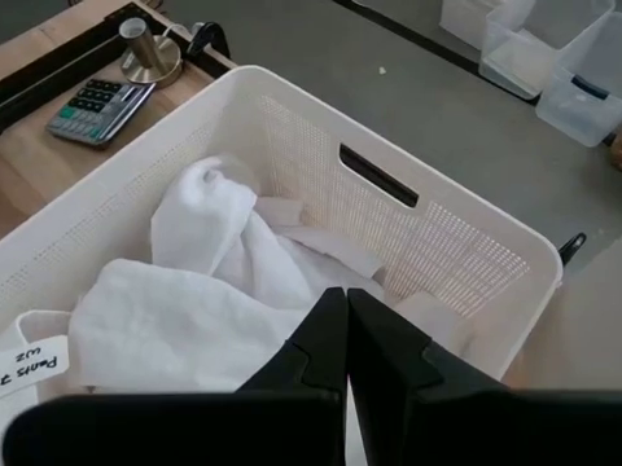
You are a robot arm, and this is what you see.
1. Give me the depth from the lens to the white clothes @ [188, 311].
27.3 centimeters
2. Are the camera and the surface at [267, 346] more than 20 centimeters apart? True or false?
true
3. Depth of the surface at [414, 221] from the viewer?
35.2 centimeters
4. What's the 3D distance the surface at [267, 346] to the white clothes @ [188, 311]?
5.7 centimeters
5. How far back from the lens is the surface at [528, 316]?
25.2 centimeters
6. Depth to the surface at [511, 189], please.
153.7 centimeters
